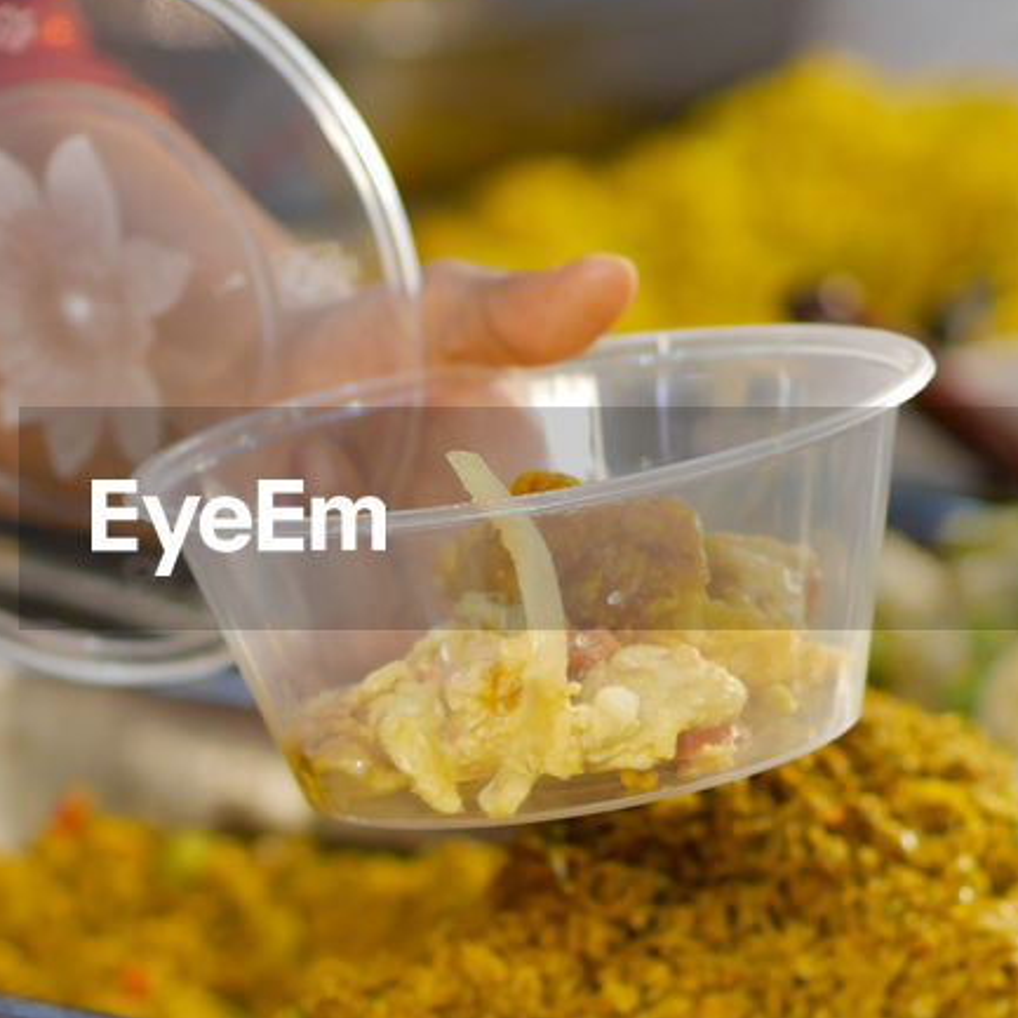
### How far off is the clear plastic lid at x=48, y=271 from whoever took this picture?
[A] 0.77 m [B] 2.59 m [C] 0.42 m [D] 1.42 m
[A]

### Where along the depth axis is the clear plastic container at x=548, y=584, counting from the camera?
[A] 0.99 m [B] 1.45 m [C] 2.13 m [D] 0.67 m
[D]

